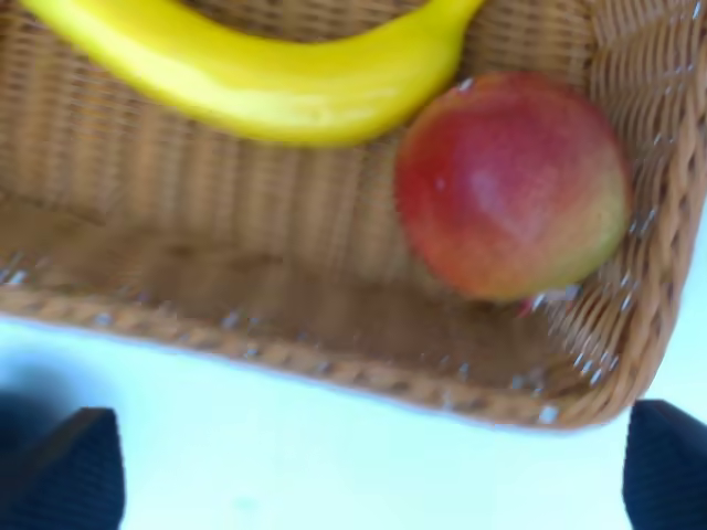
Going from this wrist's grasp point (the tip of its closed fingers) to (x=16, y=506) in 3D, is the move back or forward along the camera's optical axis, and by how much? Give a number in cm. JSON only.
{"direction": "back", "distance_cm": 3.3}

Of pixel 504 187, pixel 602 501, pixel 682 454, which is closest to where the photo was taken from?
pixel 682 454

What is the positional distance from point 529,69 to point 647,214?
3.21 inches

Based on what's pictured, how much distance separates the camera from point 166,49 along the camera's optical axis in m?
0.246

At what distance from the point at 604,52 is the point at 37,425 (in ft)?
0.961

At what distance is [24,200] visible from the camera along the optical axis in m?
0.284

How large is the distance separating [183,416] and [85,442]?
204 mm

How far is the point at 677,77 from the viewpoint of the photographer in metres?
0.232

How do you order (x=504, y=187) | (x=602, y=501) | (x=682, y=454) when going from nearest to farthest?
(x=682, y=454)
(x=504, y=187)
(x=602, y=501)

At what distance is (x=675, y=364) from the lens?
0.949ft

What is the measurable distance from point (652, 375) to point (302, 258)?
0.142 m

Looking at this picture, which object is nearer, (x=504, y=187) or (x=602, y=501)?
(x=504, y=187)

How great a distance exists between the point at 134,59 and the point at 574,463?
24.7 cm

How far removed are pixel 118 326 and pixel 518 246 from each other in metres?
0.138

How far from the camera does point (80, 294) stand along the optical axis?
0.750 ft

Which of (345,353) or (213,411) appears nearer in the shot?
(345,353)

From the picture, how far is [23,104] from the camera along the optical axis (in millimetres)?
281

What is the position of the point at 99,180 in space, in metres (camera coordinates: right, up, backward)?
(-0.107, 0.038, -0.285)

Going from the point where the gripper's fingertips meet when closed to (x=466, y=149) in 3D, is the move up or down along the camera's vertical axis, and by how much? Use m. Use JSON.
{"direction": "up", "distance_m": 0.072}

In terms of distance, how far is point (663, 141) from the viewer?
0.235 meters

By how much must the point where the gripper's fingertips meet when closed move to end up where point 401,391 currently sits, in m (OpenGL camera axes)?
(0.013, -0.011, -0.108)

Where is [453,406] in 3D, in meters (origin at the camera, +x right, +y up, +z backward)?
(0.035, -0.047, -0.228)

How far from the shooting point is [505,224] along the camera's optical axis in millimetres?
224

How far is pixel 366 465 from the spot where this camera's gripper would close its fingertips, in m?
0.189

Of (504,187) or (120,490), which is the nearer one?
(120,490)

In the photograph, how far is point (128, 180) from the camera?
28.4 cm

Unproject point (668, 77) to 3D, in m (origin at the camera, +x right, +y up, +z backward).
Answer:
(0.112, 0.067, -0.236)
